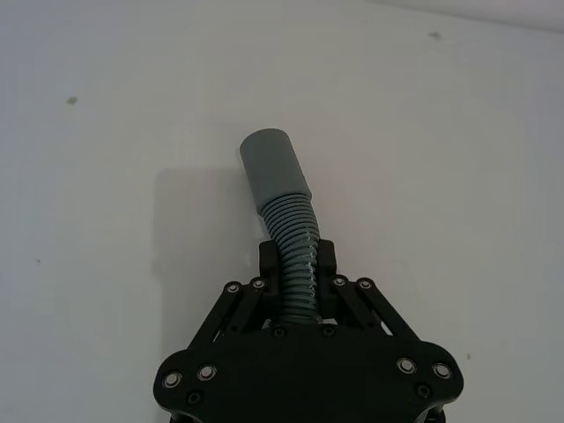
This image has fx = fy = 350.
the point at [49, 167]/the point at [329, 305] closer to camera: the point at [329, 305]
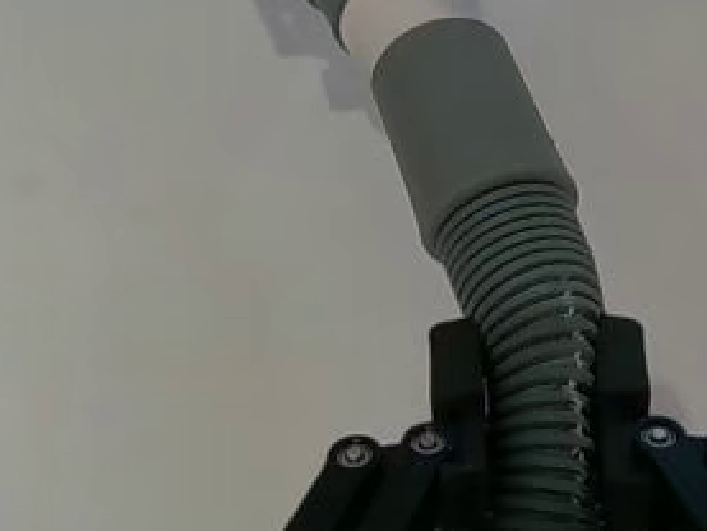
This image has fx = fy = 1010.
the point at [504, 282]/the point at [588, 139] closer to camera: the point at [504, 282]
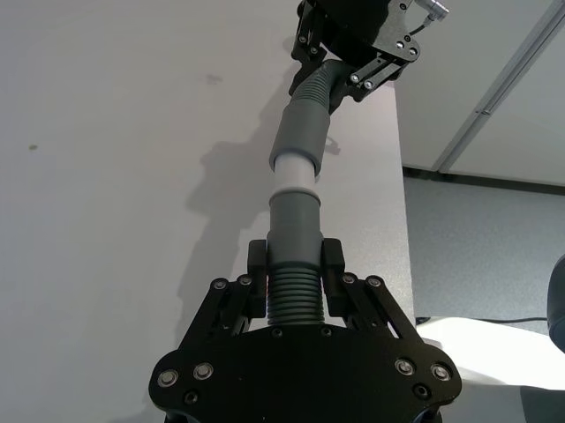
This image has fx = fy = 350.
the point at [183, 132]/the hose at [293, 295] closer to camera: the hose at [293, 295]
